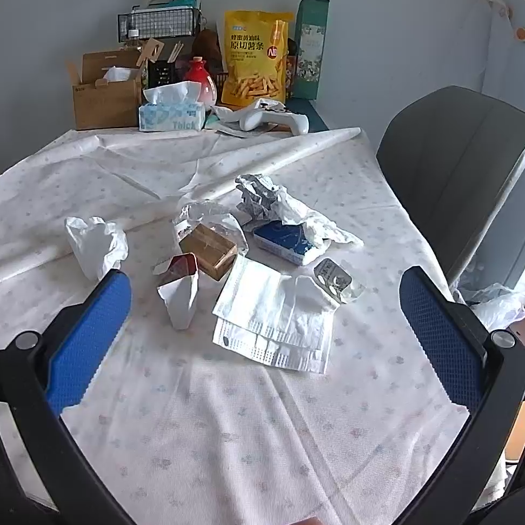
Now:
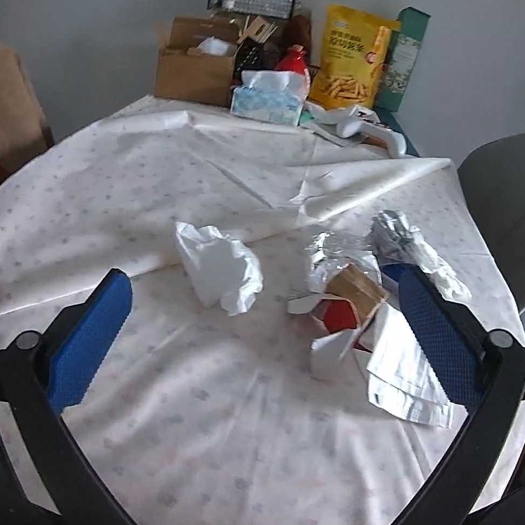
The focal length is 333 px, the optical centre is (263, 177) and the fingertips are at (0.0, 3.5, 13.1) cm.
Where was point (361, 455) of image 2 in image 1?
[217, 399]
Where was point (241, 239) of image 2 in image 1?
[122, 224]
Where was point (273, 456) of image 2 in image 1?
[132, 397]
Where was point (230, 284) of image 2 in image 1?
[101, 256]
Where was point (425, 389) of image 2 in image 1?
[291, 334]
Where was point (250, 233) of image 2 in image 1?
[133, 220]
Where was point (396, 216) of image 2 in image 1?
[255, 179]
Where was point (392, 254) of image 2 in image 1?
[260, 215]
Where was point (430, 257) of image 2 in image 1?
[294, 210]
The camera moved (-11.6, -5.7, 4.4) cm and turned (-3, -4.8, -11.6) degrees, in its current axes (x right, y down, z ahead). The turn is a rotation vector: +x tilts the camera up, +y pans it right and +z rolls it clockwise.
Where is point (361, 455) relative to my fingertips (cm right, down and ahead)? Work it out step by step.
Match in image 1: (217, 399)
Lens distortion: too large to triangulate
Estimated depth ~ 16.7 cm
Right of the camera ~ 7.0 cm
Down from the camera ~ 19.8 cm
Offset = (right, down, depth) - fingertips = (7.0, 19.8, 16.7) - (0.0, 3.5, 13.1) = (7.0, 16.3, 3.6) cm
Between the fingers? no
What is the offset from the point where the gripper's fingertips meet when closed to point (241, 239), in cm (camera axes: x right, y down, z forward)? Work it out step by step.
Match in image 1: (122, 224)
Lens distortion: too large to triangulate
Estimated depth ~ 34.3 cm
Right of the camera = (x - centre x) * depth / focal length = (241 - 263) * 34.3 / 333 = -2.3 cm
Down from the camera = (y - centre y) * depth / focal length = (239 - 177) * 34.3 / 333 = 6.4 cm
Offset = (right, down, depth) - fingertips = (-2.3, 6.4, 34.3) - (0.0, 3.5, 13.1) = (-2.3, 2.9, 21.2) cm
Between the fingers? no
